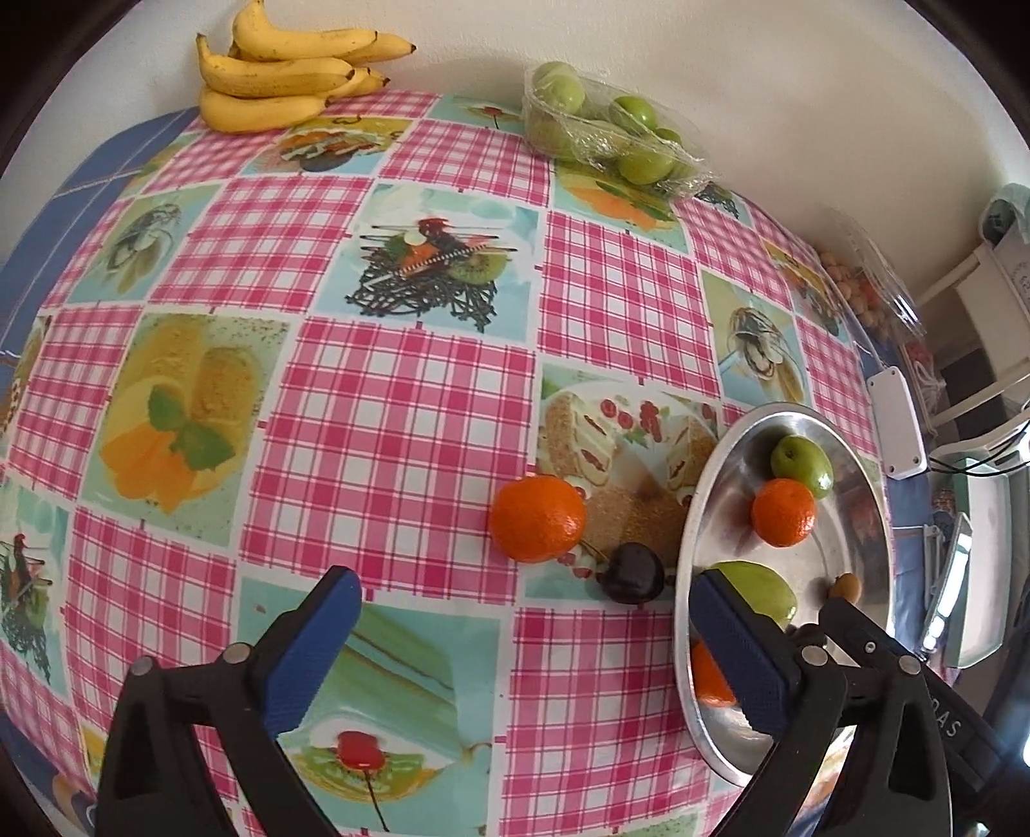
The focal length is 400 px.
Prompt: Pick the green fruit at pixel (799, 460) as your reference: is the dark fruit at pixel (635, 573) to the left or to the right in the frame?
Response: Left.

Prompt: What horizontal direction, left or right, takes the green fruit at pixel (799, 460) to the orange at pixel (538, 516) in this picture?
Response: Left.

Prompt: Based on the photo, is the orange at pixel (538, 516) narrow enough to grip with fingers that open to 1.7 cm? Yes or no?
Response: No.

